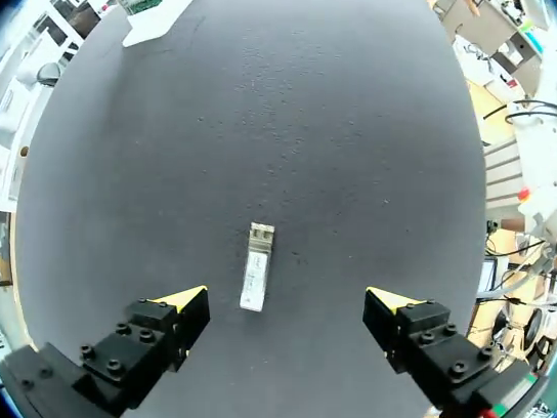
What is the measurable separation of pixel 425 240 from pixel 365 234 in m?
0.053

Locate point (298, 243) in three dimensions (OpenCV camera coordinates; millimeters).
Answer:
(13, 22, 136)

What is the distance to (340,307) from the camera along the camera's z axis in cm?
12.9

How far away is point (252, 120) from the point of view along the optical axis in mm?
149

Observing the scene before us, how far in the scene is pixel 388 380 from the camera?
0.381ft

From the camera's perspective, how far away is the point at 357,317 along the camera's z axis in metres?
0.127

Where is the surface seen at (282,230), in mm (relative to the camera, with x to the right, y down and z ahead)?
(2, 13, 138)

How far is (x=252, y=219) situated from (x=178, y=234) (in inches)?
2.14

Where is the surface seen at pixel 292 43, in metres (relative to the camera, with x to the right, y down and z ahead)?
(0.012, -0.157, 0.160)

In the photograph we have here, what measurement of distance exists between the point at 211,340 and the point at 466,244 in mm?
219

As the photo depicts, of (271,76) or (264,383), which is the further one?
(271,76)

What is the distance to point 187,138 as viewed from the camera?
0.150 m

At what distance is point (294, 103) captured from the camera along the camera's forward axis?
0.493ft

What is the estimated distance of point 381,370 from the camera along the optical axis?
0.119m

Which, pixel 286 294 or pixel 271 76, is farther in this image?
pixel 271 76

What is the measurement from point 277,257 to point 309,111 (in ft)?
0.355

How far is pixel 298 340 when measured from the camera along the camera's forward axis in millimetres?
126

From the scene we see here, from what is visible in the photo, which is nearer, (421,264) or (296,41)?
(421,264)

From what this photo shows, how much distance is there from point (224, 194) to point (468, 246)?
0.205 m

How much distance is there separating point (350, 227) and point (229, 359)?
127 millimetres

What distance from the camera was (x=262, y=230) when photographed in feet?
0.425
